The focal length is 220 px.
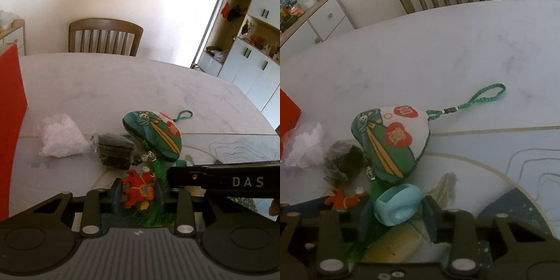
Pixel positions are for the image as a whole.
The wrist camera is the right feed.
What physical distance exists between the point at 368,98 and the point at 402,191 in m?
0.174

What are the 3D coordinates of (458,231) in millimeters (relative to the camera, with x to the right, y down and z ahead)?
(15, 33, 78)

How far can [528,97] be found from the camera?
196mm

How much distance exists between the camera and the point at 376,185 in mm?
175

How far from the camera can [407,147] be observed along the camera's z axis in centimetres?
16.7

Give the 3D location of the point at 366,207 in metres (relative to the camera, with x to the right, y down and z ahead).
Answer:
(-0.027, 0.035, 0.111)

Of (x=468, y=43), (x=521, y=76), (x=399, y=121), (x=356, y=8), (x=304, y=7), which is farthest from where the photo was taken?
(x=356, y=8)

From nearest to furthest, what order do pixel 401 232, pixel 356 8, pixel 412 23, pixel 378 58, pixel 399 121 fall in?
pixel 401 232
pixel 399 121
pixel 378 58
pixel 412 23
pixel 356 8

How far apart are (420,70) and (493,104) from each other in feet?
0.351

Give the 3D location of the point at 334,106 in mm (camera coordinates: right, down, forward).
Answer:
(-115, -46, 288)

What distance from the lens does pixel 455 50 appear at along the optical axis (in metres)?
0.273

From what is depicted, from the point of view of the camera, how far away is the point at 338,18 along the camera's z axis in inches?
36.41

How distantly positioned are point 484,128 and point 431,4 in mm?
914

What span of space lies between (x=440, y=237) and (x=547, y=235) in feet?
0.153

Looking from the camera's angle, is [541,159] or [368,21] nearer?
[541,159]

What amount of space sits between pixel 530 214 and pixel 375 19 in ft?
3.837

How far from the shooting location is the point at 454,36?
0.968 ft

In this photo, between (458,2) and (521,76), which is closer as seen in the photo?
(521,76)

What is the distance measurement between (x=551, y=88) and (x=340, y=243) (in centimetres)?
22.2

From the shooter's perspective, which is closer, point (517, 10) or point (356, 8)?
point (517, 10)

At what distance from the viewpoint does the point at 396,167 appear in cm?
16.4

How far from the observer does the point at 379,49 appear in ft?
1.120

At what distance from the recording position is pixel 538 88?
0.650 ft
